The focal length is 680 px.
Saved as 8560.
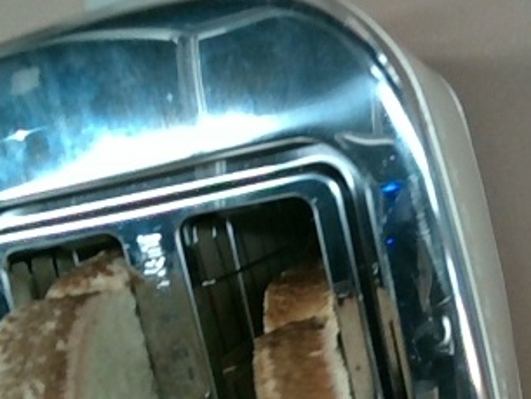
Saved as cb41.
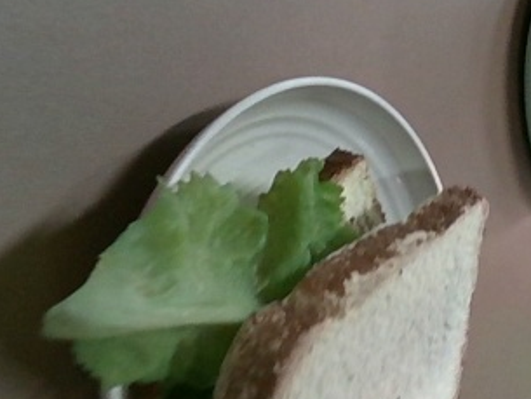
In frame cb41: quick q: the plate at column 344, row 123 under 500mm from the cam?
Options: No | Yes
Yes
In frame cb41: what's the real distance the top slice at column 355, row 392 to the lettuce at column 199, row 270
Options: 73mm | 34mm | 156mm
73mm
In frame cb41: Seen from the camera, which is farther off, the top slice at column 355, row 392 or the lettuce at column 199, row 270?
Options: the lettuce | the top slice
the top slice
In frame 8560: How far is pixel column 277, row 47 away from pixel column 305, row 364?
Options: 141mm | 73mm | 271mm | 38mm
73mm
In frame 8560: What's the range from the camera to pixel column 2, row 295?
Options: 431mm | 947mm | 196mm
196mm
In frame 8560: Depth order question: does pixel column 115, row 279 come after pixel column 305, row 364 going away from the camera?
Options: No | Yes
Yes
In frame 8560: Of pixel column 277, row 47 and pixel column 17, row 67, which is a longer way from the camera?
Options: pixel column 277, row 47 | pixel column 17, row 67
pixel column 17, row 67
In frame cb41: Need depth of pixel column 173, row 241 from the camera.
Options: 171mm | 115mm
171mm
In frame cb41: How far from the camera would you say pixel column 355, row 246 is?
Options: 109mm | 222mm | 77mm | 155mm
222mm
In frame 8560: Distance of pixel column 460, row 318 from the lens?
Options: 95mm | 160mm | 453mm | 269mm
160mm
